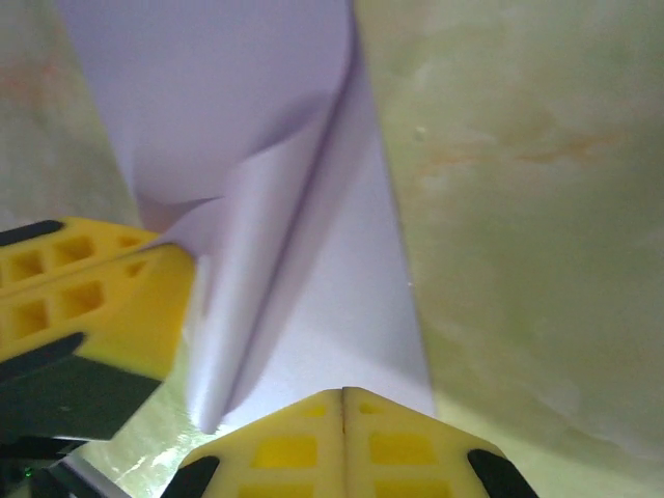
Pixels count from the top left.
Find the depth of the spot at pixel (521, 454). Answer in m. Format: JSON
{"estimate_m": 0.090}
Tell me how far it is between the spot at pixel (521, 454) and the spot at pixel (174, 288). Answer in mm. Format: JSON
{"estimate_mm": 102}
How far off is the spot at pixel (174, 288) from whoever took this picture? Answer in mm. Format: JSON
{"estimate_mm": 122}
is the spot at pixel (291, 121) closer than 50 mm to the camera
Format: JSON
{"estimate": false}
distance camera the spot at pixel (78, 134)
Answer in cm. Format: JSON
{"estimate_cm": 14.9}
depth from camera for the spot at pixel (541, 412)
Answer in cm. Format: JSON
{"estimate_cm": 8.4}
